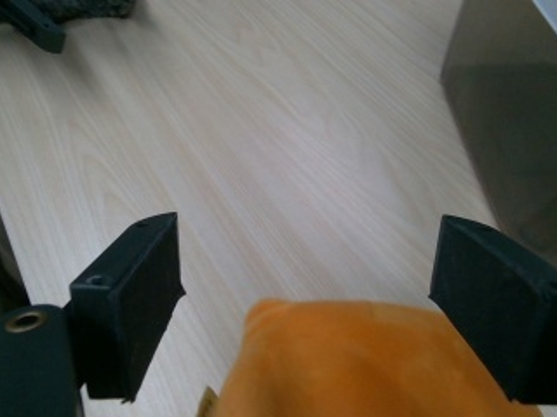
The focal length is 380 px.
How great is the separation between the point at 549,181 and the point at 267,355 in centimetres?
17.8

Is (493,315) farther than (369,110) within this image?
No

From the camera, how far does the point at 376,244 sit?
9.84 inches

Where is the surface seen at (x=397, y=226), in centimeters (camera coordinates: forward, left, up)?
(25.7, -8.0, -1.2)

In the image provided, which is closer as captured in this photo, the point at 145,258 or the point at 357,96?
the point at 145,258

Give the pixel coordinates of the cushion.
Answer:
(371, 360)

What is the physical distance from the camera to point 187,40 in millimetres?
357

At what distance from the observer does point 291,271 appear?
239 millimetres

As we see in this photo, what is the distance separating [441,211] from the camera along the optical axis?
0.263 meters

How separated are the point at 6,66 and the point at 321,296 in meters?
0.345

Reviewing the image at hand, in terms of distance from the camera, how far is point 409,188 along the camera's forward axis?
0.896ft

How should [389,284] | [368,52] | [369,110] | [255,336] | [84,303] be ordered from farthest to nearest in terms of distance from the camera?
[368,52] → [369,110] → [389,284] → [255,336] → [84,303]

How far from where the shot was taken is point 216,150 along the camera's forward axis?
0.289m

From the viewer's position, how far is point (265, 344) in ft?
0.671

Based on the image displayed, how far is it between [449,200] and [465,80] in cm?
9.4

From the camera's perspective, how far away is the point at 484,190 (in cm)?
27.3

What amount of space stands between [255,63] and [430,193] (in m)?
0.190

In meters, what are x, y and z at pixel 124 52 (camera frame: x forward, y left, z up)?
(0.347, 0.143, 0.145)
